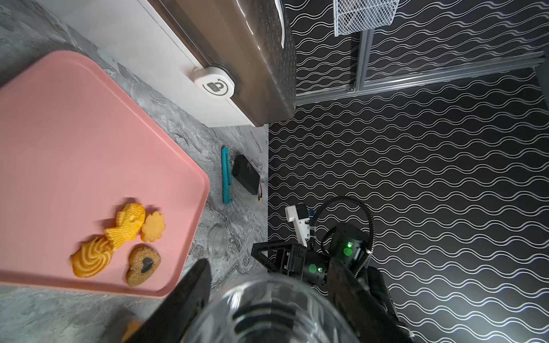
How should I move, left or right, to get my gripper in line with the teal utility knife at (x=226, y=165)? Left.
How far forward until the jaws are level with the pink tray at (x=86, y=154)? 150 mm.
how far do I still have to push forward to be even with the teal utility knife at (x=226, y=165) 391 mm.
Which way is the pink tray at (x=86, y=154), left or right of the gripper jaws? Left.
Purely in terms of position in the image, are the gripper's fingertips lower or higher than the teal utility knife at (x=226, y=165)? Lower.
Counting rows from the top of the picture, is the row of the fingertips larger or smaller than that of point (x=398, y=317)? Smaller.
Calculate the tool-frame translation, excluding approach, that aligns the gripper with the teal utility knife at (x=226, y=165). Left by 117 mm; down by 148 mm.
